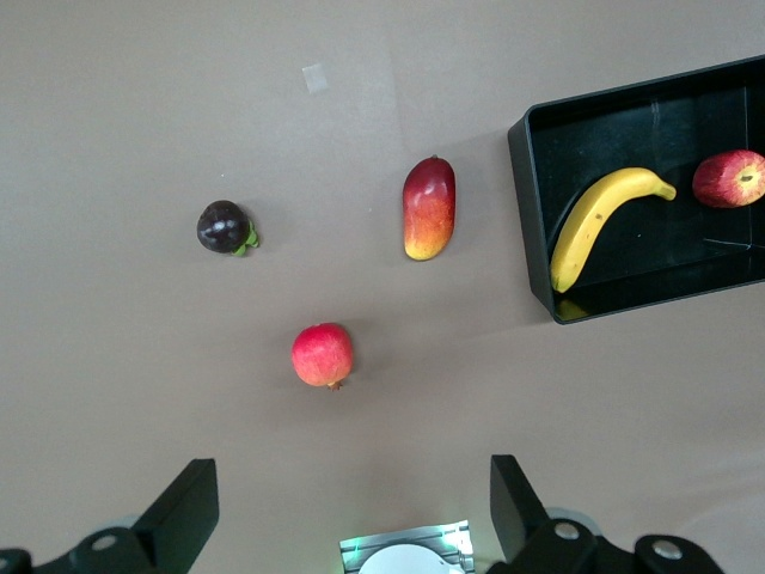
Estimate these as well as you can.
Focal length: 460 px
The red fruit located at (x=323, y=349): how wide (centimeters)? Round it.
7 cm
